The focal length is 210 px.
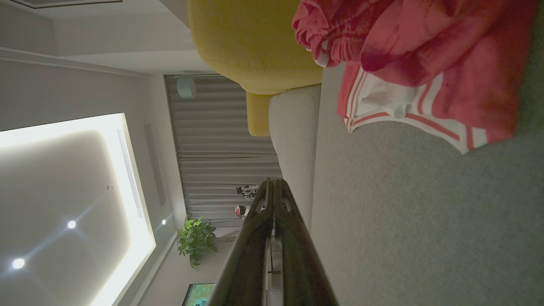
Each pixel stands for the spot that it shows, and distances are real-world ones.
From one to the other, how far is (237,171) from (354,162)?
3.967 meters

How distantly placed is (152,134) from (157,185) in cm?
93.2

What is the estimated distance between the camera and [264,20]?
47.8 centimetres

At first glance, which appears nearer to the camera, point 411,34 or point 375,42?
point 411,34

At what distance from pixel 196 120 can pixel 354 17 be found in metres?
4.037

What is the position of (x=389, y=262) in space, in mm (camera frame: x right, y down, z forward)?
(108, 86, 192)

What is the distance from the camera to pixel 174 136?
3.903m

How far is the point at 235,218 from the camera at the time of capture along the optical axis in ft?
14.510

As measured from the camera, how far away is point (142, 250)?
3.208 meters

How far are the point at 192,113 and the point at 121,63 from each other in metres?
1.544

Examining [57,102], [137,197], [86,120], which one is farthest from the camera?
[137,197]

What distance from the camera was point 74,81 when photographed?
2.118 metres

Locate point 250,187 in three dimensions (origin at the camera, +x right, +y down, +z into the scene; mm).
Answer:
(-397, 315, 3768)

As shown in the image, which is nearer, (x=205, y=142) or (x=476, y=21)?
(x=476, y=21)

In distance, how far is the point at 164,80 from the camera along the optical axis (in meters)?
3.566

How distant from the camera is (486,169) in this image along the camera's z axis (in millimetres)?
110

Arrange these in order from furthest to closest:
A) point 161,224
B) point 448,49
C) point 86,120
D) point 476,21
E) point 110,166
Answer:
point 161,224 → point 110,166 → point 86,120 → point 448,49 → point 476,21

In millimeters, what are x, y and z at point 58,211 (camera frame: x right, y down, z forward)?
(-2032, 392, 1906)

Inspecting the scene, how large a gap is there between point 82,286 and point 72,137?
1581 millimetres

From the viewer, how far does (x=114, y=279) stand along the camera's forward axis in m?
2.610

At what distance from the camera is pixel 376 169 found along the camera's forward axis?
0.204 meters

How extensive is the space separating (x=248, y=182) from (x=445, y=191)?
4.120 metres

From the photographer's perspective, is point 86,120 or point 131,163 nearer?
point 86,120
